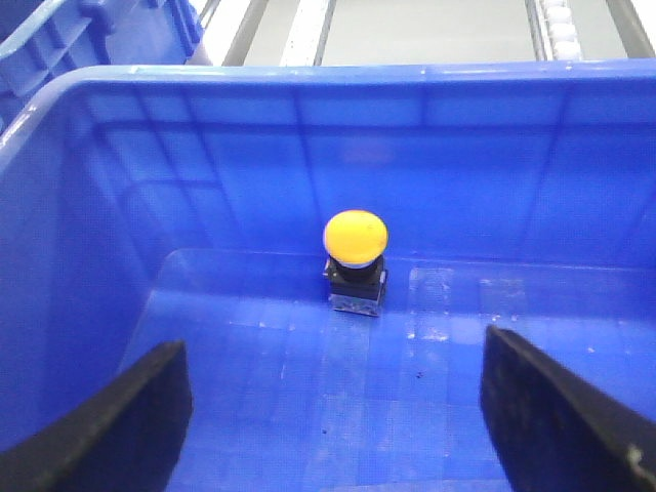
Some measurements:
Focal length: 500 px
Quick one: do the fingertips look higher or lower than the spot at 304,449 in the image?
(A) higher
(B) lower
A
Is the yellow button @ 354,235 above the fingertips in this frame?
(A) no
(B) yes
B
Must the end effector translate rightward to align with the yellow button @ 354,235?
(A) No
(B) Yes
B
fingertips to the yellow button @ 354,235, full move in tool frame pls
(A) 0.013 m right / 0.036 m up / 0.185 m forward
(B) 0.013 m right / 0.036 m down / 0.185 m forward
B
